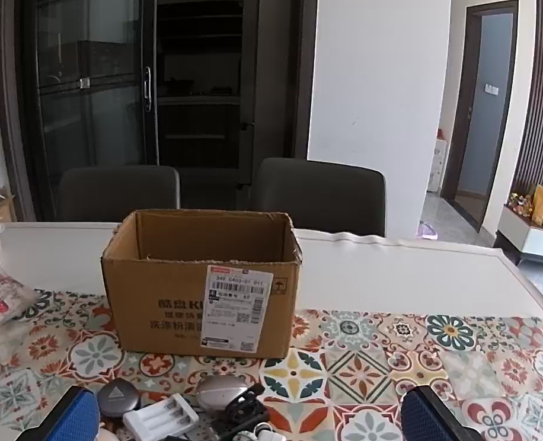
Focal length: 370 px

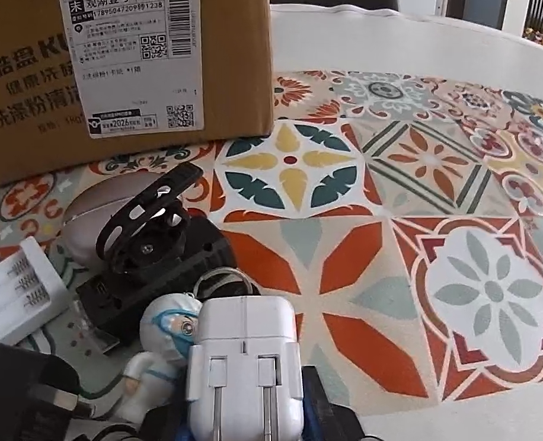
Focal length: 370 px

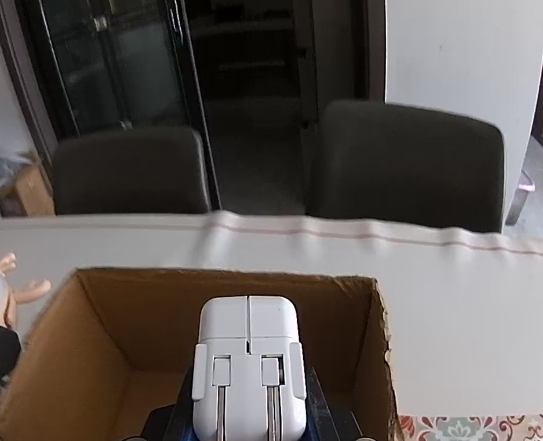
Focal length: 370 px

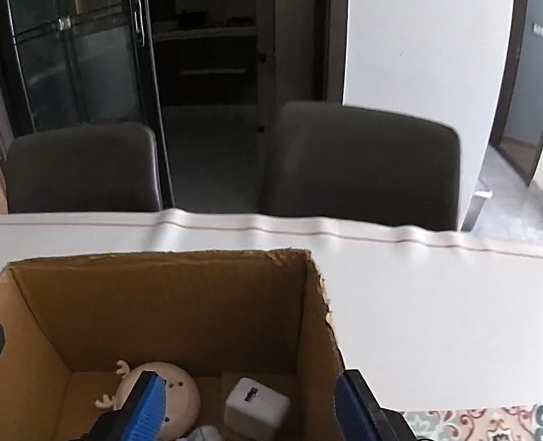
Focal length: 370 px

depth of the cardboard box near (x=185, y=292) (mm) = 250
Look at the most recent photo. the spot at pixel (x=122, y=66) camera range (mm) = 1322
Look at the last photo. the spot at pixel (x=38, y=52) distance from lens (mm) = 1256
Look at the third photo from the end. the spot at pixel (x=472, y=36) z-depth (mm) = 478
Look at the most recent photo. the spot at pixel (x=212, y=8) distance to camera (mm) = 2897
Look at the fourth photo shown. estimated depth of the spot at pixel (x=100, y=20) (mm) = 1201
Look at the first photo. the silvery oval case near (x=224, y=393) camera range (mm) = 381
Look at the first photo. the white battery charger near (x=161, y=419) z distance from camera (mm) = 352
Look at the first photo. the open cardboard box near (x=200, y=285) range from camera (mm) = 417
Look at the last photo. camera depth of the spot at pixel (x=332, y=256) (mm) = 474
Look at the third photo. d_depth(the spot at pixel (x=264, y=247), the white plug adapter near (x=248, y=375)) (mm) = 422
